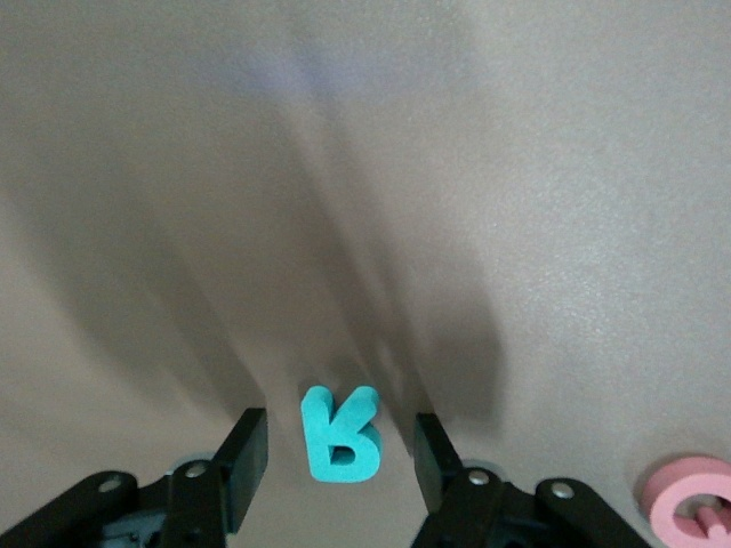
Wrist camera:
> Find the real distance, not the image one, between the surface at <313, 97> and the surface at <312, 61>. Give it in centimeters.
0.9
> how far away is the surface at <82, 200> from the surface at <613, 25>
Give it in centimeters.
16.3
> Point to the teal letter.
<340, 432>
